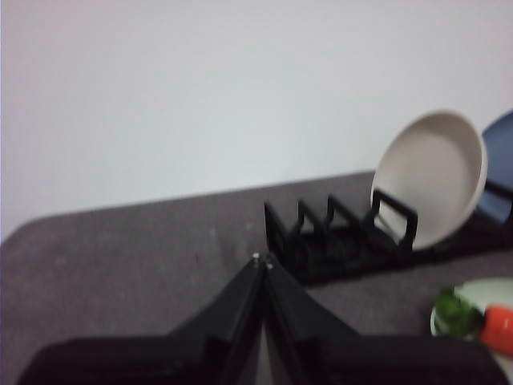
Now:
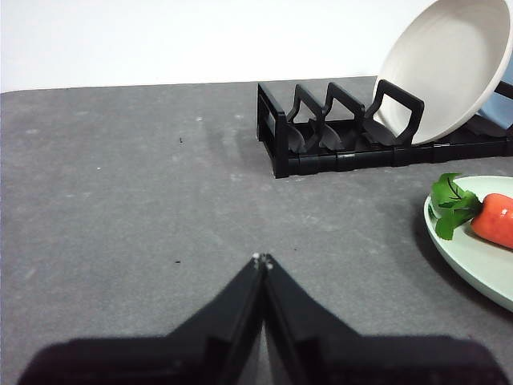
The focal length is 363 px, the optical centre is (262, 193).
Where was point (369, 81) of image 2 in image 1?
[368, 180]
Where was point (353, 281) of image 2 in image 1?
out of view
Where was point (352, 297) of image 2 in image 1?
out of view
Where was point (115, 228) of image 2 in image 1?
hidden
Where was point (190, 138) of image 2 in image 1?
[205, 254]
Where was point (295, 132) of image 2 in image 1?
[301, 245]
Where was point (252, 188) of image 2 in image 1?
hidden
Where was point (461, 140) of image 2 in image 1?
[460, 240]
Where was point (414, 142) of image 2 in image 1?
[414, 248]
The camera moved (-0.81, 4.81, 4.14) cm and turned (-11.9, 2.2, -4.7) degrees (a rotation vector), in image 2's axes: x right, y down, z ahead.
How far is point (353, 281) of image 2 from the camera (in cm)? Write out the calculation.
In image 1: out of view, so can't triangulate
Estimated depth ≈ 29.1 cm
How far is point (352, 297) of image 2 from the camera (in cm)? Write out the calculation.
In image 1: out of view, so can't triangulate
Estimated depth ≈ 27.8 cm
